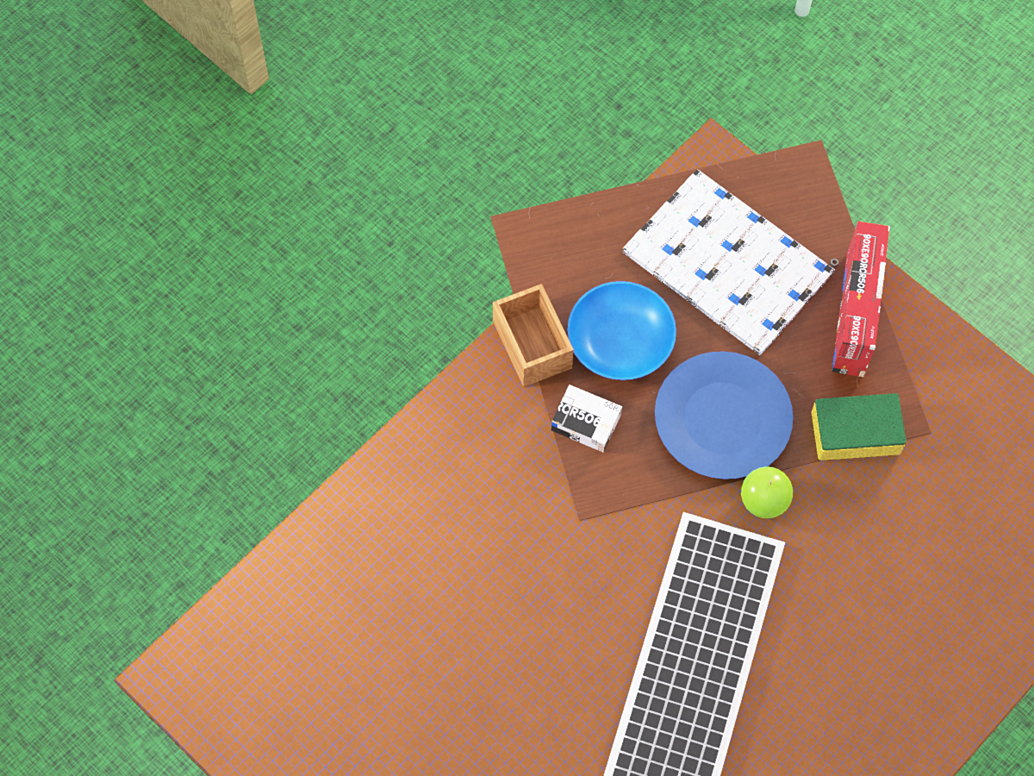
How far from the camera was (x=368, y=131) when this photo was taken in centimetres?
378.2

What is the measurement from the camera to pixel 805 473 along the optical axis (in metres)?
2.522

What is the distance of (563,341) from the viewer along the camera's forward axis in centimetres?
253.5

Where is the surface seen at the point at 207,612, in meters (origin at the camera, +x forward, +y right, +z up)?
(2.445, -0.377, -0.273)

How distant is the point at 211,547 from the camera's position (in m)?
3.451

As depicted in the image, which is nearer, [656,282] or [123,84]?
[656,282]

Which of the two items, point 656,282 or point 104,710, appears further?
point 104,710

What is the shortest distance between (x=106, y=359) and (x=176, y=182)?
1.235 ft

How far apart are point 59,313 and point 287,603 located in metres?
1.358

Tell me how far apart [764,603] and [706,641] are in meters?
0.089

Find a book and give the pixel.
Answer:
[728,261]

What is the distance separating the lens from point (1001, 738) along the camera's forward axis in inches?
130.89

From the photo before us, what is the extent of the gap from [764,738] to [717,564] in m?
0.218

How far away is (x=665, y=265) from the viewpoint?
262.5cm

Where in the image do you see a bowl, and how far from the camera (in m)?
(621, 330), 2.594 m

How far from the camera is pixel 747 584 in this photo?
2.446 m

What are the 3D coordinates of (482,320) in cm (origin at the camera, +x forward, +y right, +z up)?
(362.6, -6.1, 12.2)

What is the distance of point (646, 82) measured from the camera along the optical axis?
12.561 feet

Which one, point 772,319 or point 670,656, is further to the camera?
point 772,319
